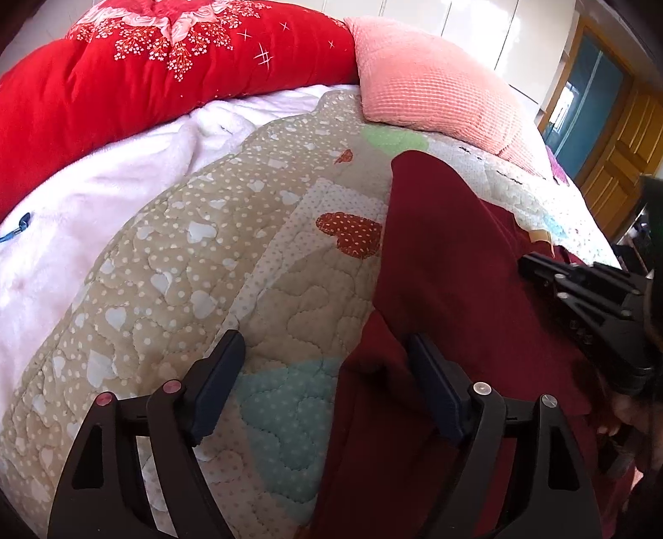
### From this vantage point, how far off is point column 362, row 219? Use a full sentence.
The distance from the camera to point column 362, row 219 comes out to 17.9 cm.

### Is point column 281, row 416 further back in the scene than point column 292, row 87? Reply YES or NO.
NO.

### Point column 146, row 341 and point column 292, row 87: distance? Use a full sentence.
The vector from point column 146, row 341 to point column 292, row 87 has a length of 44.2 cm.

### Along the viewing direction, how far away is point column 146, row 341? Use a full sentence.
Looking through the camera, point column 146, row 341 is about 9.3 cm away.

### Between point column 305, row 413 and point column 141, row 105, which is at greater depth? Use a full sentence.
Between point column 141, row 105 and point column 305, row 413, the one that lies farther from the camera is point column 141, row 105.

### What is the distance between the camera and point column 196, row 346? Use a full sentence.
The depth at point column 196, row 346 is 10.1 cm.

